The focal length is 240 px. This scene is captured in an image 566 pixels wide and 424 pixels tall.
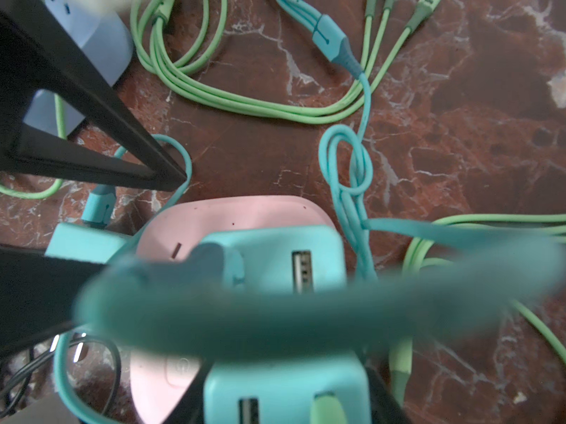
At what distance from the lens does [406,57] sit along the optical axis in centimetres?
15.3

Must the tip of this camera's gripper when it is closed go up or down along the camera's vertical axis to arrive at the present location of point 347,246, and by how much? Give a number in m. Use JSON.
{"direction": "up", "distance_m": 0.033}

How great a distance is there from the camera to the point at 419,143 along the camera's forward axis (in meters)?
0.144

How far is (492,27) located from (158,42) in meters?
0.213

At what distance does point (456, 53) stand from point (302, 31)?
99 mm

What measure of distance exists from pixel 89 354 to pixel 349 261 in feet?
0.513

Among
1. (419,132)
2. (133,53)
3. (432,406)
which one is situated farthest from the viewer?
(133,53)

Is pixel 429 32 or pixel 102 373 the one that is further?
pixel 429 32

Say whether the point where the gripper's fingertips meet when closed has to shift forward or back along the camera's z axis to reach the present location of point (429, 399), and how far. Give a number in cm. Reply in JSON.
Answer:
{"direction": "forward", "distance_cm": 2.8}

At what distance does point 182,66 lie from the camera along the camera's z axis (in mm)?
162

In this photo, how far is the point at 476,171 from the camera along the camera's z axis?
5.47 inches

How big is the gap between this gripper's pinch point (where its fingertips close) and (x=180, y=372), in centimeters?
4.6

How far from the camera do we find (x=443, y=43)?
0.153 m

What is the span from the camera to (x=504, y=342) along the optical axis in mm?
124

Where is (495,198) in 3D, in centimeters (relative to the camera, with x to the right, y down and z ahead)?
(12.1, -0.7, 13.6)

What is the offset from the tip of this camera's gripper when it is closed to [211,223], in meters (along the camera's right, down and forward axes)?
(-0.032, -0.046, 0.018)

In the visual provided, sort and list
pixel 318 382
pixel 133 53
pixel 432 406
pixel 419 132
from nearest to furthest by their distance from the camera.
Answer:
pixel 318 382, pixel 432 406, pixel 419 132, pixel 133 53

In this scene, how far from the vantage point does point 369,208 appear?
0.458 ft

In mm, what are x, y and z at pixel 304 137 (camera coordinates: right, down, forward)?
(13, -43, 149)

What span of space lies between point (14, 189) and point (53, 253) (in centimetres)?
8.0

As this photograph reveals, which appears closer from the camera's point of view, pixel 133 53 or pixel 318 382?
pixel 318 382

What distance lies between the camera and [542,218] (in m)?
0.129

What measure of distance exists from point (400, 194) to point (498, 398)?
0.108 metres

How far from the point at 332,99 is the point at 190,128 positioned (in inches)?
3.64

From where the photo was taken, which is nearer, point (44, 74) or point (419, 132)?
point (44, 74)

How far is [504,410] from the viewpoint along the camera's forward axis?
0.391 ft

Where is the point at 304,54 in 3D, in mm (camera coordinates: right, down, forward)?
(14, -97, 159)
